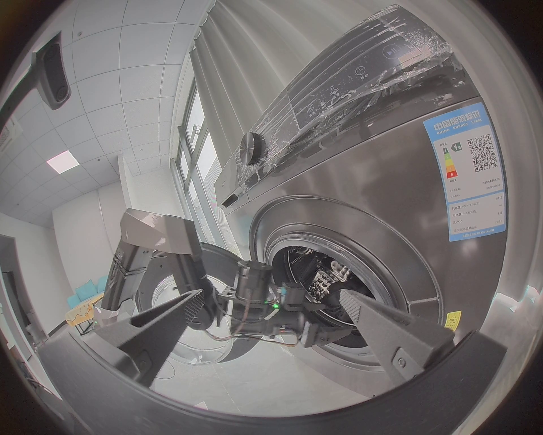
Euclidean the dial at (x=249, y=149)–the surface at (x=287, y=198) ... 11 cm
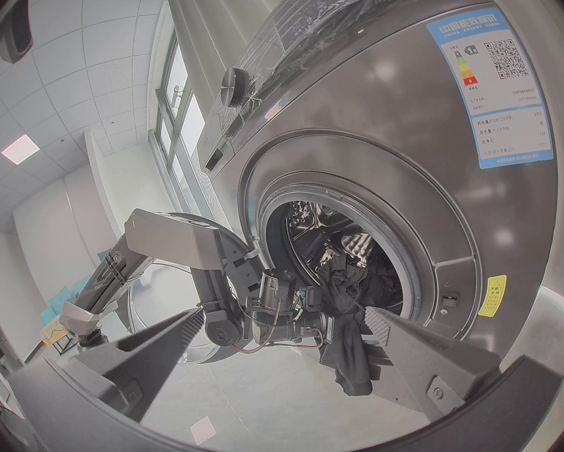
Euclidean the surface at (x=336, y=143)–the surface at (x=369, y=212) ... 8 cm
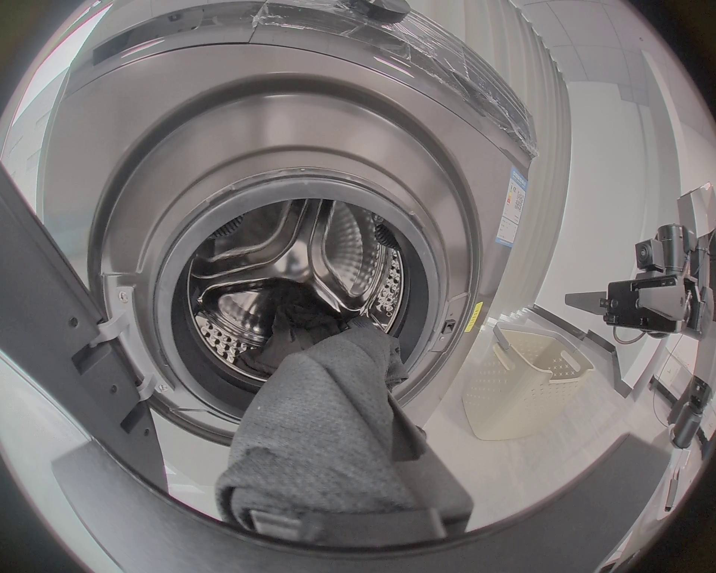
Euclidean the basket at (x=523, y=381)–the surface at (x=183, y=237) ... 69 cm
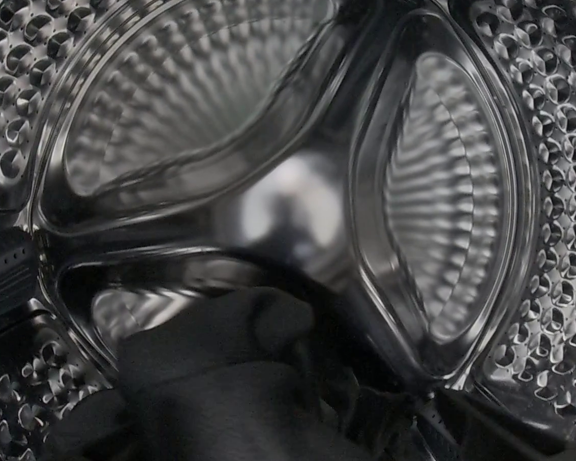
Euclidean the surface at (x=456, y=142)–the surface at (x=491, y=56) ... 10 cm
